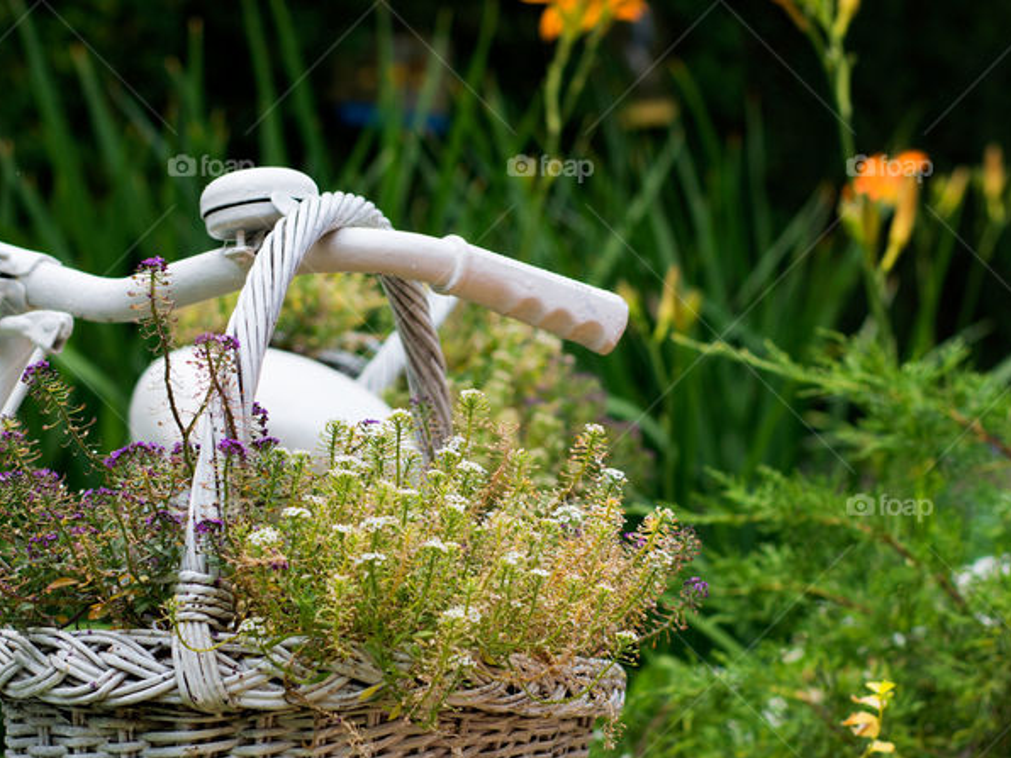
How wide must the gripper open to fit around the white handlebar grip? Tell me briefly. Somewhere near 3.0 cm.
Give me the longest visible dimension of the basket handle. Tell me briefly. Approximately 25.5 cm.
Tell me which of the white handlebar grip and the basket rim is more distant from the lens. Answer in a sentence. It's the white handlebar grip.
